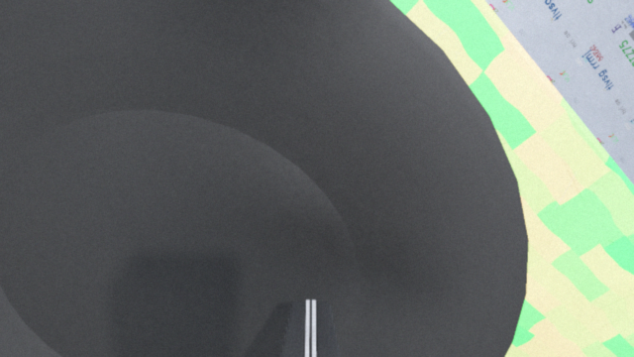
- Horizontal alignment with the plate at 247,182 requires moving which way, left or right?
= left
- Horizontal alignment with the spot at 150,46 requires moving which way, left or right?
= left
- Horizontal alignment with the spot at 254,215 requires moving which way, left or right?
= left
